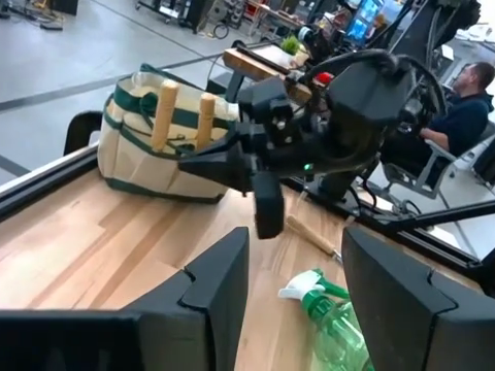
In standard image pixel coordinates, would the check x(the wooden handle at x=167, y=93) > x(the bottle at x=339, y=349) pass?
no
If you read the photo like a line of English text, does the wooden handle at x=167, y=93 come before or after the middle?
before
